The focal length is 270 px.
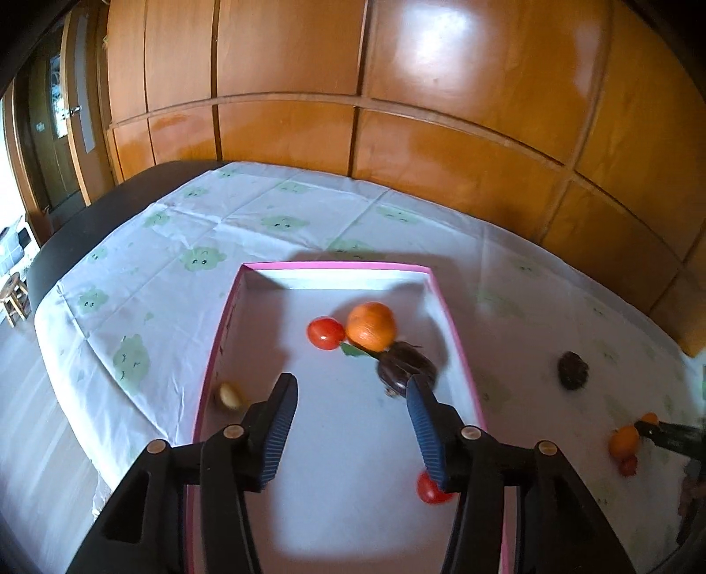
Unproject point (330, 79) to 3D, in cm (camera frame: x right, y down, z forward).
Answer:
(-3.7, -41.3, 36.1)

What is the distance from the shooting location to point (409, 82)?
323mm

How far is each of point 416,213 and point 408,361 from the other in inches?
11.33

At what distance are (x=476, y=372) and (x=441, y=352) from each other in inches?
1.56

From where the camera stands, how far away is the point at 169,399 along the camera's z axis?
17.3cm

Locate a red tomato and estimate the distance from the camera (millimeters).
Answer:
(325, 333), 205 millimeters

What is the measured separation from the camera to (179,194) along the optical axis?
410mm

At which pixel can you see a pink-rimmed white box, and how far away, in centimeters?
(454, 335), 20.7 centimeters

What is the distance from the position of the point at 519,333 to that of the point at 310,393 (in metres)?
0.226

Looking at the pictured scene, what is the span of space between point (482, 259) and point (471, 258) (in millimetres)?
18

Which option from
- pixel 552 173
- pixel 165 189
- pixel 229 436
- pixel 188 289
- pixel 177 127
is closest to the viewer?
pixel 229 436

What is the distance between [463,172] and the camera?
0.398 meters

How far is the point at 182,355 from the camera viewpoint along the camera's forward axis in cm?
20.3

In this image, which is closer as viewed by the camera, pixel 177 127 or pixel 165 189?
pixel 165 189

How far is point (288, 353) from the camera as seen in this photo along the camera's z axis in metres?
0.214

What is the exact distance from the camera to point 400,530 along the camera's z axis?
12.9cm

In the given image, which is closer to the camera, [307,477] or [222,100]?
[307,477]

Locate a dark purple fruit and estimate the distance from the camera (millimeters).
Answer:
(404, 368), 177 millimeters

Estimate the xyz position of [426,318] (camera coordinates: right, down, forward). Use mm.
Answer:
(71, 10, 251)

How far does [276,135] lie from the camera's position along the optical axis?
48.1 cm

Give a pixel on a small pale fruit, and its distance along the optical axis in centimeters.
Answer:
(230, 396), 16.1 centimeters
